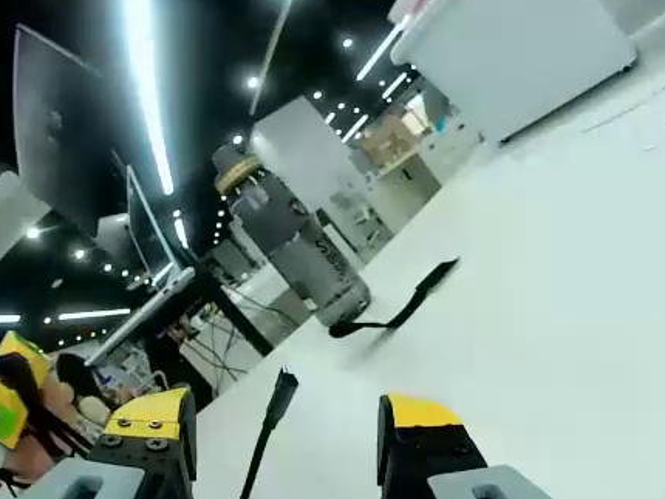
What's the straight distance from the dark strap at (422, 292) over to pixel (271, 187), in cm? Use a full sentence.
The distance of the dark strap at (422, 292) from pixel (271, 187) is about 19.6 cm.
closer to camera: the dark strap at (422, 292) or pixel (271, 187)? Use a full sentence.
For the dark strap at (422, 292) versus pixel (271, 187), closer to the camera is the dark strap at (422, 292).
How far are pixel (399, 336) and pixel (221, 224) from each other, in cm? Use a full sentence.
The actual distance between pixel (399, 336) and pixel (221, 224) is close to 527.0 cm.
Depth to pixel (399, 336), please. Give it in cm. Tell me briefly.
The camera sees pixel (399, 336) at a depth of 26.0 cm.
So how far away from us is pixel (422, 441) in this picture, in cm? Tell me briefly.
The z-distance from the camera to pixel (422, 441) is 7.5 cm.
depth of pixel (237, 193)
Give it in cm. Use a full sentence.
Seen from the camera, pixel (237, 193) lies at a depth of 35.6 cm.
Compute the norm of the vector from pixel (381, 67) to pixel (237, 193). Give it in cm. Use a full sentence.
A string stretched from pixel (381, 67) to pixel (237, 193) would measure 590.3 cm.
